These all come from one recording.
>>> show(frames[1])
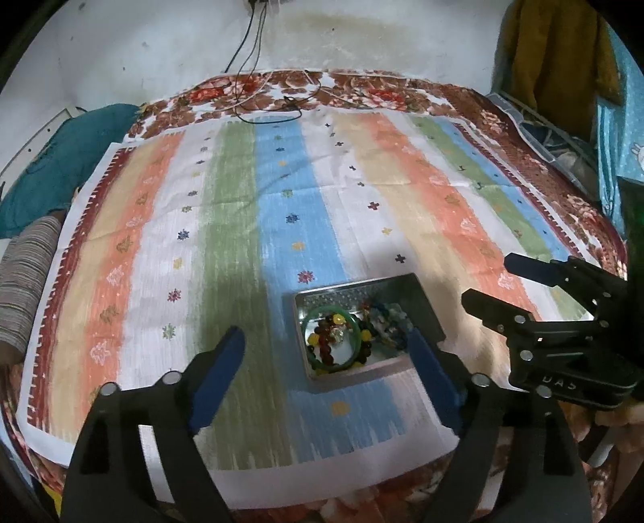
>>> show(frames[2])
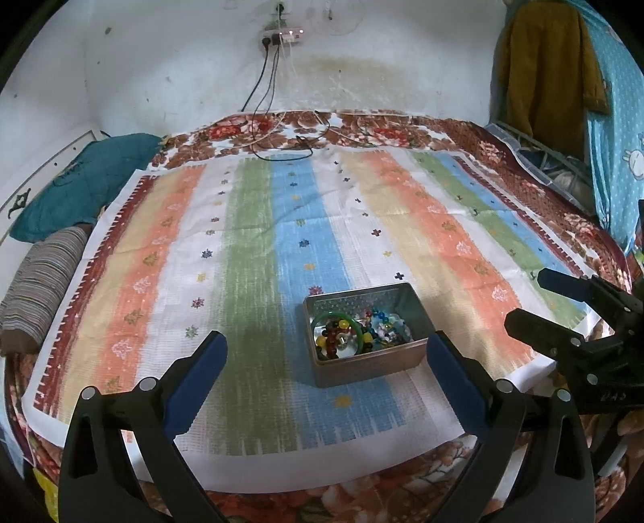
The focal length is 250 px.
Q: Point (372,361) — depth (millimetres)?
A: 245 millimeters
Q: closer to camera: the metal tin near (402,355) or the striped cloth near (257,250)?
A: the metal tin
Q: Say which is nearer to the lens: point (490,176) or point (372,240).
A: point (372,240)
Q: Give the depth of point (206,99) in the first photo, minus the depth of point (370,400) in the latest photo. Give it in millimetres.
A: 429 millimeters
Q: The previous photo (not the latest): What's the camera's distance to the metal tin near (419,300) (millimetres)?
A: 265 millimeters
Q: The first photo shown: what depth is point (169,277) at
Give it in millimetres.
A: 310 millimeters
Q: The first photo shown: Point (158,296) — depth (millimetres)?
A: 290 millimeters
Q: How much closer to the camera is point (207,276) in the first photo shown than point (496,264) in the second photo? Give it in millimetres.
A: 121 millimeters
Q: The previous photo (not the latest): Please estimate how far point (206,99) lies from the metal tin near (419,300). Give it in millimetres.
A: 953 millimeters
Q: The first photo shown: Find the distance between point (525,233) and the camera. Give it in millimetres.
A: 432 millimeters
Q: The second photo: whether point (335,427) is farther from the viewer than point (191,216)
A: nope
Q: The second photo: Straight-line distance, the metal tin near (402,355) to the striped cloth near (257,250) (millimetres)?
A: 310 millimeters
